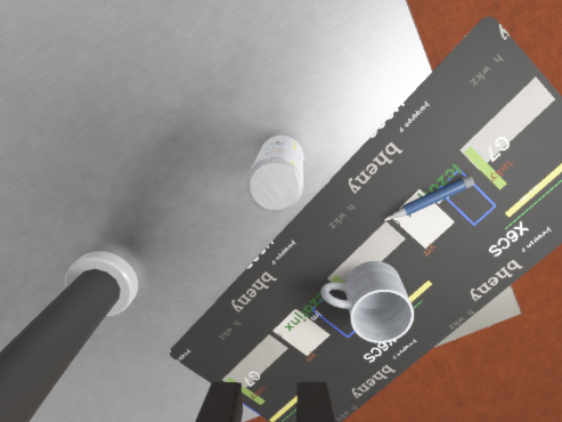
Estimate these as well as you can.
Q1. how far away is the marker at (433, 197) from the camera in this shot
1) 935 millimeters
2) 502 millimeters
A1. 2

Q2. Distance, the mug at (375, 309) to the can at (277, 175)?
1) 146 millimeters
2) 287 millimeters
3) 205 millimeters
4) 104 millimeters
A2. 2

Q3. Does the mug at (375, 309) appear closer to the camera than the can at (277, 175) in this picture?
1) No
2) Yes
A3. 1

Q4. Could you estimate how far the spot at pixel (335, 33) is from the camera?
1) 190 millimeters
2) 121 millimeters
3) 297 millimeters
4) 464 millimeters
A4. 4

Q5. Determine the distance from the spot at pixel (301, 302) to the marker at (433, 197).
1) 120 millimeters
2) 228 millimeters
A5. 2

Q6. is the camera less than 460 millimeters away from the spot at pixel (301, 302)
1) No
2) Yes
A6. 1

Q7. How far into the scene is the spot at pixel (273, 412), counting from the camera?
1) 321 millimeters
2) 647 millimeters
A7. 2

Q8. Of the spot at pixel (407, 61) and the spot at pixel (176, 205), which is a longer way from the camera?
1) the spot at pixel (407, 61)
2) the spot at pixel (176, 205)
A8. 2

